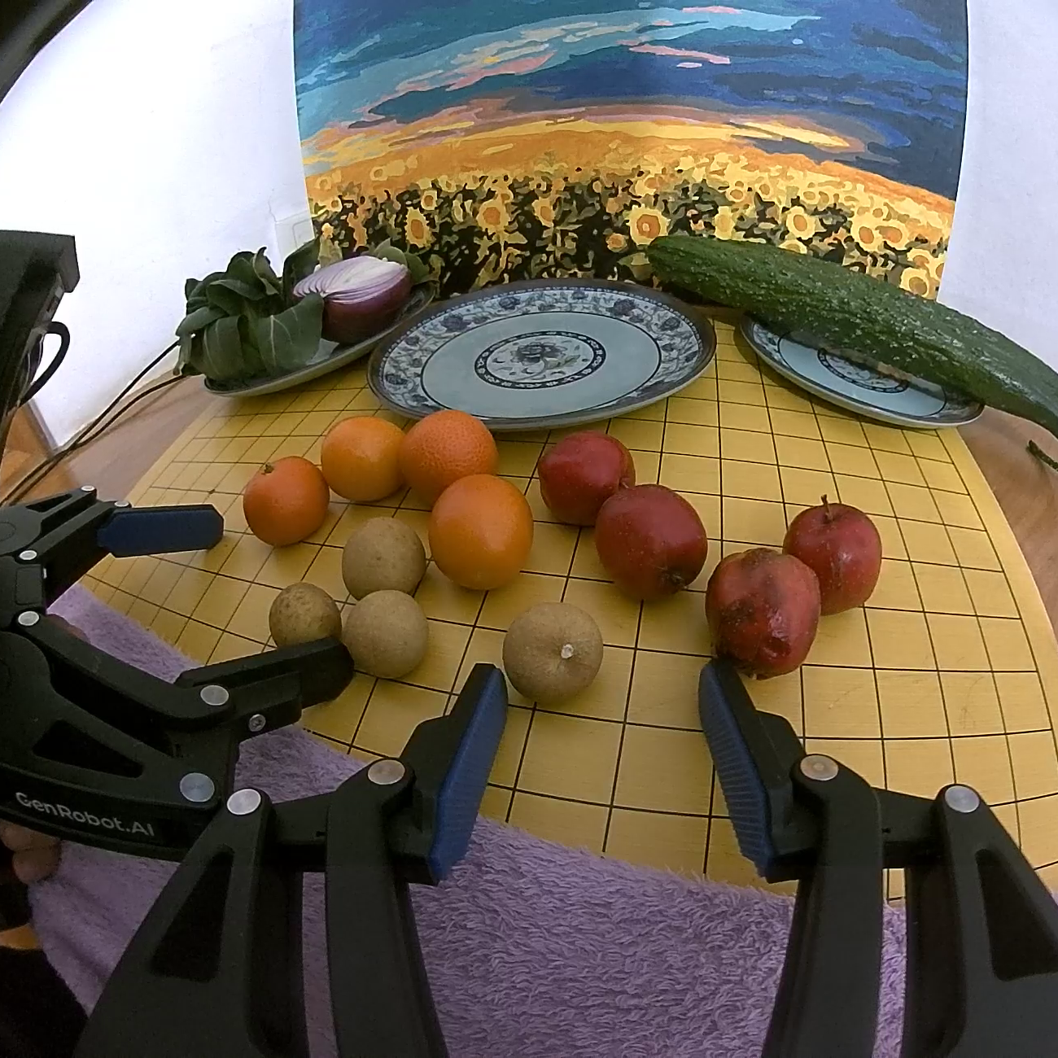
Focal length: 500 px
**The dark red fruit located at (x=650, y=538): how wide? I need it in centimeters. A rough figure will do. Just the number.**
3

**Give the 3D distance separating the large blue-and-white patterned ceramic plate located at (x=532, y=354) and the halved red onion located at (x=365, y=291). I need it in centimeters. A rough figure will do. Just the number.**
11

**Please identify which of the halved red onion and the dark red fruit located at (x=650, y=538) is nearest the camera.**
dark red fruit

